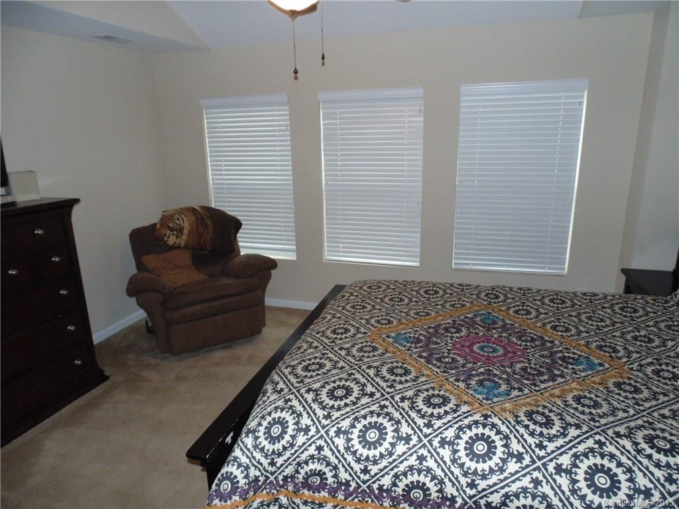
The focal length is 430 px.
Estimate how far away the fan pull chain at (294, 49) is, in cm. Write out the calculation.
Opposite edges: (294, 18), (295, 80)
Physical size ≈ 28.9 cm
Apparent size = √((295 − 294)² + (80 − 18)²) = 62 px
Distance from the camera = focal length × physical size ÷ apparent size = 430 × 28.9 ÷ 62 = 200.4 cm
